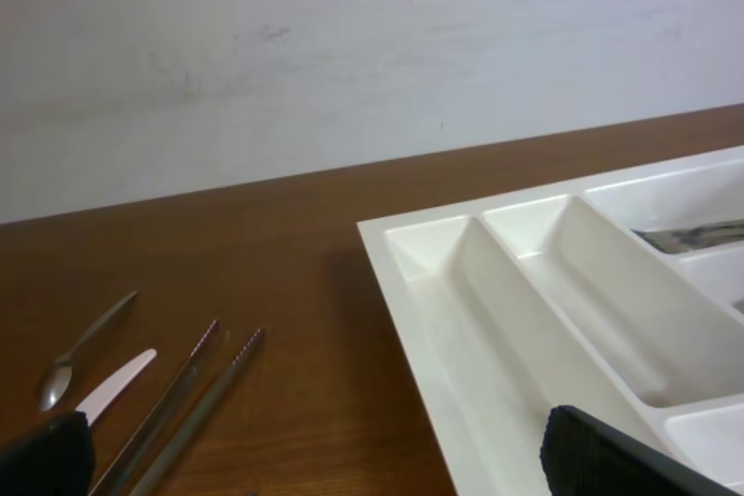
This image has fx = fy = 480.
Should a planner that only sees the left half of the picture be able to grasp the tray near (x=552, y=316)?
no
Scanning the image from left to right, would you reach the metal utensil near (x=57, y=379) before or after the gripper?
before
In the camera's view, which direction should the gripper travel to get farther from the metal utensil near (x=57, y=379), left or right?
right
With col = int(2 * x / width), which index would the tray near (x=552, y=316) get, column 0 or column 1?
column 1
